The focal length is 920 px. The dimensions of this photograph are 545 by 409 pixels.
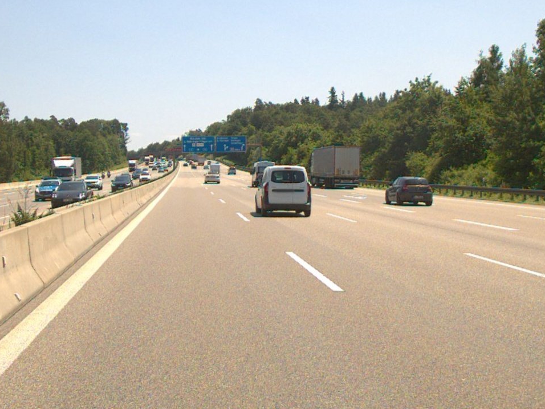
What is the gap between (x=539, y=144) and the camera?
67722 millimetres

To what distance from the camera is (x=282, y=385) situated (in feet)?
22.6

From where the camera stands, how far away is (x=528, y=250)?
62.5 feet

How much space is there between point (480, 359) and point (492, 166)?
67.4m

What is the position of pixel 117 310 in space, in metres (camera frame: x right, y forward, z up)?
(-1.74, 10.28, -1.13)

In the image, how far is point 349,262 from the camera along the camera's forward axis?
16451 millimetres

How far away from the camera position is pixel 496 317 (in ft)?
33.5

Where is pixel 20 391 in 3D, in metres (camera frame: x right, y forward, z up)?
(-1.77, 6.40, -1.25)

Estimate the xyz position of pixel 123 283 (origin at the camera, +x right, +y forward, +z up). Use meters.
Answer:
(-2.08, 12.80, -1.06)

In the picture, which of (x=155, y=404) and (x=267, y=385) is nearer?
(x=155, y=404)

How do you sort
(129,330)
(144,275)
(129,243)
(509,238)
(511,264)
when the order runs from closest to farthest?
(129,330) < (144,275) < (511,264) < (129,243) < (509,238)

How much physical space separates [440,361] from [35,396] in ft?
11.1

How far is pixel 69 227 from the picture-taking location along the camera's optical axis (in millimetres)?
16163

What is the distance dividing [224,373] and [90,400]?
130cm

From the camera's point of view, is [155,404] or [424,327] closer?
[155,404]

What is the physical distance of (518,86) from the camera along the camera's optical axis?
2745 inches

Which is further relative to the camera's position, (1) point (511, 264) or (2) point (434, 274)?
(1) point (511, 264)

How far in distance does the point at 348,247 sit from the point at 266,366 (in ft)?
39.2

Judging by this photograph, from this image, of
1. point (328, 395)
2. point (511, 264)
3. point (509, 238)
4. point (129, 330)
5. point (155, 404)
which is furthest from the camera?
point (509, 238)

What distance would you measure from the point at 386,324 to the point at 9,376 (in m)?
4.22

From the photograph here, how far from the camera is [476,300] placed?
37.8 ft

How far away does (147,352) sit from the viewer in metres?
7.98

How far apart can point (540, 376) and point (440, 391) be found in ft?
3.41
